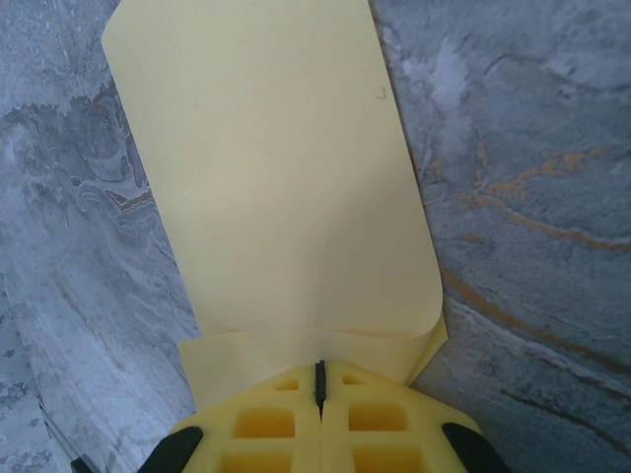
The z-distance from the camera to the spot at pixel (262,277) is 103mm.
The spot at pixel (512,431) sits 66mm from the camera.
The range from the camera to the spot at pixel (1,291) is 542mm.
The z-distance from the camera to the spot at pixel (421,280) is 70mm.
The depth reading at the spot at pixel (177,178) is 120mm.
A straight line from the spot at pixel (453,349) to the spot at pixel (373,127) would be 43mm long.
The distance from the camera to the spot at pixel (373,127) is 69mm.
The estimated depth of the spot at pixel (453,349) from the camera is 70mm.
